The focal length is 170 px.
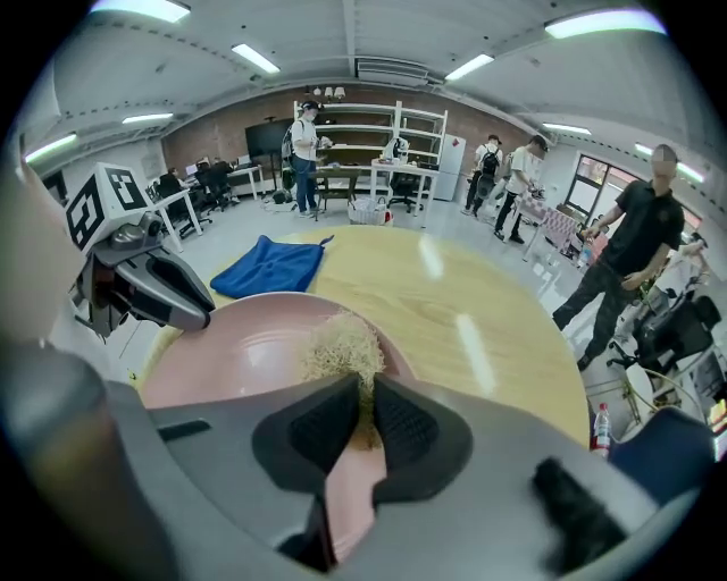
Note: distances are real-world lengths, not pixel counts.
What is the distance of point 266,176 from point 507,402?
4.96 m

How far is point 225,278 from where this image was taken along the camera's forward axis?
213 mm

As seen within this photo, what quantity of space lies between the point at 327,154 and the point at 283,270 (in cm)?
417.4

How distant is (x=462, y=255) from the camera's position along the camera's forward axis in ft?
0.98

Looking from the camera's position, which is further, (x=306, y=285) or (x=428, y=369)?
(x=306, y=285)

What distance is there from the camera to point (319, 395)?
0.259ft

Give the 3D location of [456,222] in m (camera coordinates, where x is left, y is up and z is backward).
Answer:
(-1.530, 1.174, -2.652)

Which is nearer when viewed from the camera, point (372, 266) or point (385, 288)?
point (385, 288)

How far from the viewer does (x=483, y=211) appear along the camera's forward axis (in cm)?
348.5

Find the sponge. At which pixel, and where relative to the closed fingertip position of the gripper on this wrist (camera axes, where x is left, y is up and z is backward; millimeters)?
[340, 352], offset (12, 11, -5)

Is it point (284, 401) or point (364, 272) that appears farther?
point (364, 272)

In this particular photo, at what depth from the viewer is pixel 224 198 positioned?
297.3cm

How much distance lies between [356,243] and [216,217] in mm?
4215

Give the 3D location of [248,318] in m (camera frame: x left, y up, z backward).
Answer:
(0.129, -0.030, -0.162)

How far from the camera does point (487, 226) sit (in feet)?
8.89

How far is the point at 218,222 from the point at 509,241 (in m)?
5.23

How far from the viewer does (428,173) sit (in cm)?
176.8

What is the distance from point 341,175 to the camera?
6.264 feet
